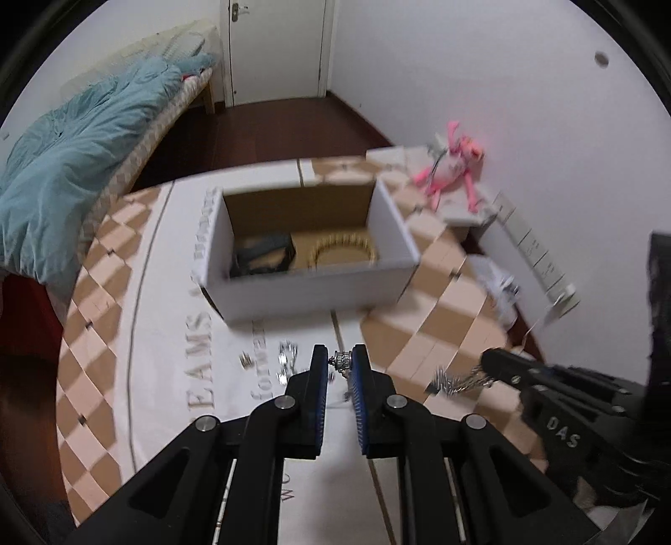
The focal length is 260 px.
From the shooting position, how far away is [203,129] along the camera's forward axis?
1454 millimetres

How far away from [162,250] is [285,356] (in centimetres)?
21.9

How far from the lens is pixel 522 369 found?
121 mm

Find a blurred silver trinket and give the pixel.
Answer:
(341, 362)

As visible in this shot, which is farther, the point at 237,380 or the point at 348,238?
the point at 348,238

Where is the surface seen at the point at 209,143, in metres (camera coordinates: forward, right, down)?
(1.313, -0.812, -0.900)

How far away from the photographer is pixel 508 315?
2.153 ft

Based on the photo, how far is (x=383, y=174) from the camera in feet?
1.332

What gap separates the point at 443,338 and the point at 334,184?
20.1cm

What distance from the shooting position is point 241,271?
224mm

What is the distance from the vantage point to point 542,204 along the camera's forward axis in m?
0.548

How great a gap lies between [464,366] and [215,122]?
2.138 metres

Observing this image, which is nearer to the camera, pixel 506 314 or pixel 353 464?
pixel 353 464

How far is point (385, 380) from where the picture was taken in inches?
3.64

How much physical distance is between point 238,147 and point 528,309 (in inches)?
63.63

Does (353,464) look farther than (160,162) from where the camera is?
No

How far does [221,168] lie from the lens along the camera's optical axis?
114.1 cm

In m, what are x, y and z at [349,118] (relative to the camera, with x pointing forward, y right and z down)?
(1.643, 0.087, -1.251)
